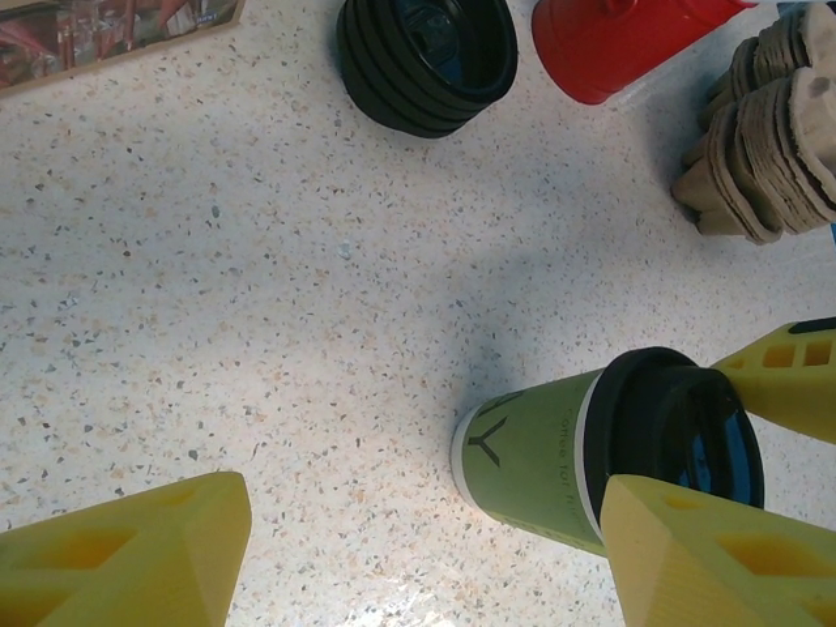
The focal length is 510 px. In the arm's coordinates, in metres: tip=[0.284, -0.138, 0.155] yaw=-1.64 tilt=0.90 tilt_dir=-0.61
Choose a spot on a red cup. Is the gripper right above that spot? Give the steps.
Red cup: at (596, 45)
Going straight down, the gripper lands at: (236, 468)
Offset right in the picture ≈ 0.198 m
Offset up in the picture ≈ 0.274 m
Picture right, in the arm's axes = (cos(yaw), sin(yaw)) = (cos(-1.64), sin(-1.64)) = (-0.069, -0.998)
Picture up, in the arm's axes = (-sin(yaw), cos(yaw)) = (0.998, -0.069)
Move = offset right × picture right + offset up × picture up = 0.198 × (-0.069, -0.998) + 0.274 × (0.998, -0.069) = (0.260, -0.217) m
Target = tip + move = (0.284, -0.138) + (0.260, -0.217) = (0.544, -0.355) m
Distance to move = √(0.260² + (-0.217)²) = 0.339 m
Lined up (within 0.02 m)? 0.339 ≥ 0.02, so no
